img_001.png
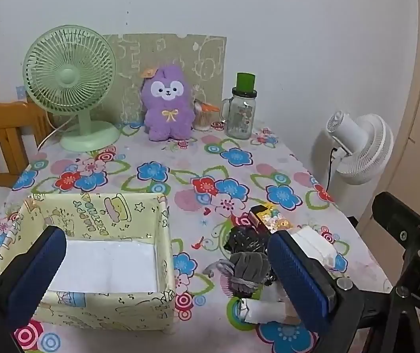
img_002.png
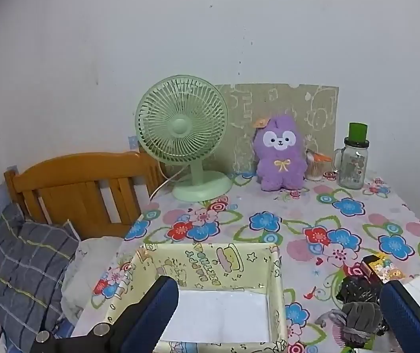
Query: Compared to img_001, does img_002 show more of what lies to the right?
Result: No
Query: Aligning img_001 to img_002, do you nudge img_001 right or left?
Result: Right
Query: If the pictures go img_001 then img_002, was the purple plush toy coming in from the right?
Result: No
